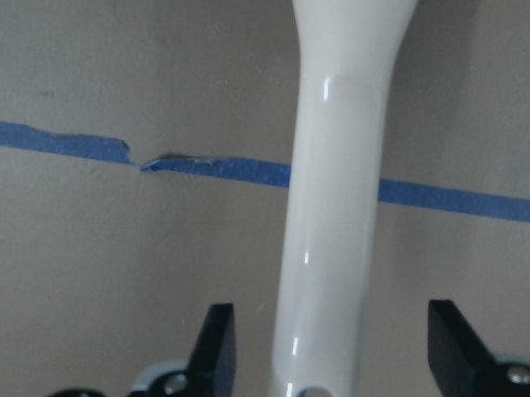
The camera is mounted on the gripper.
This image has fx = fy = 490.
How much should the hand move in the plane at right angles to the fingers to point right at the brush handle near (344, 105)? right 0.002 m; up 0.072 m
